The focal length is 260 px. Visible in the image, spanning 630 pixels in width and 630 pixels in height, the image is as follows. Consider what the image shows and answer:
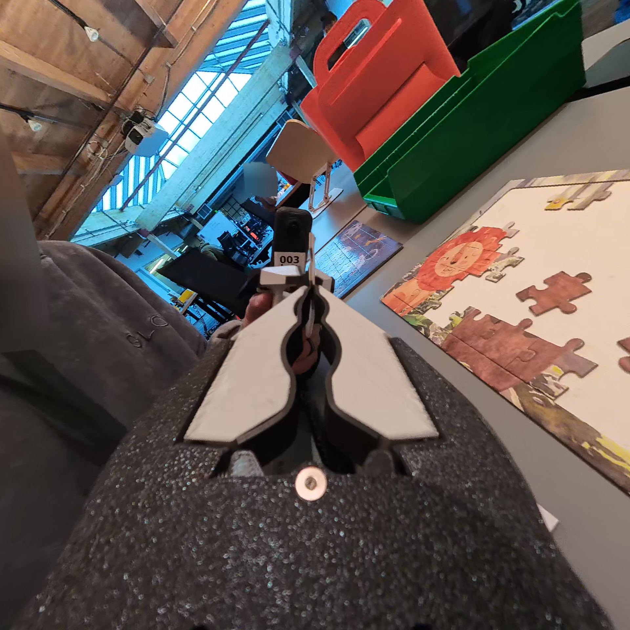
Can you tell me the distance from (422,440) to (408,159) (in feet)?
1.31

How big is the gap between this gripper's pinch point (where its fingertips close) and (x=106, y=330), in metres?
0.28

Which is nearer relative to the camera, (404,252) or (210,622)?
(210,622)

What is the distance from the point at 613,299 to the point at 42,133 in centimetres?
551.3

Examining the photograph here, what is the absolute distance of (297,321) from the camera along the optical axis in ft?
0.34

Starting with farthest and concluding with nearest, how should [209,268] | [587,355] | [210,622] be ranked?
[209,268] > [587,355] > [210,622]

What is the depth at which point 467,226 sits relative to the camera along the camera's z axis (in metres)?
0.33

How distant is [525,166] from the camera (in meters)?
0.33

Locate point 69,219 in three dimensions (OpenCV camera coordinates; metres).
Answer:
(-4.111, -1.606, 4.424)

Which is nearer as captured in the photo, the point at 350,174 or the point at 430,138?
the point at 430,138

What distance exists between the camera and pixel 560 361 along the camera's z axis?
6.53 inches

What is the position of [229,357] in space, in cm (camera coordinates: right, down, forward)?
(-2.8, 1.4, 8.7)

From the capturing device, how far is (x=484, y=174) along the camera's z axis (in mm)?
386

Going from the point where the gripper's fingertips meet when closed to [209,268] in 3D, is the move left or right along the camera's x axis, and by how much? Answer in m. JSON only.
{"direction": "left", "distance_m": 0.568}

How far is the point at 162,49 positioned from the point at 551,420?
5.85 metres

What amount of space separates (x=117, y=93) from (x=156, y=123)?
0.64 m

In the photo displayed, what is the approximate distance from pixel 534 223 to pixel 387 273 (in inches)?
6.84

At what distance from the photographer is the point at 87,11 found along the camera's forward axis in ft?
9.44

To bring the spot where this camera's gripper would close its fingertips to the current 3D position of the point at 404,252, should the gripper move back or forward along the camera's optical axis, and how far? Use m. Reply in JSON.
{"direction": "forward", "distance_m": 0.247}

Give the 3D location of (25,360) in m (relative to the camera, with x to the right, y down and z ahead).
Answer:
(-0.262, 0.041, 0.240)

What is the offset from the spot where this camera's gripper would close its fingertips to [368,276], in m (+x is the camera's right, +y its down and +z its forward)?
(0.088, -0.047, 0.274)

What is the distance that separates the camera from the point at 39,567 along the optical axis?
6.87 inches

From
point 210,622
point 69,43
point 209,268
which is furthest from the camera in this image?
point 69,43

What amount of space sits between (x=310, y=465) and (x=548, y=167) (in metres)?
0.41

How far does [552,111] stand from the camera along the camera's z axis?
0.36 m

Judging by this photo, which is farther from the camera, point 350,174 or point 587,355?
point 350,174

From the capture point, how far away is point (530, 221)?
0.26 metres
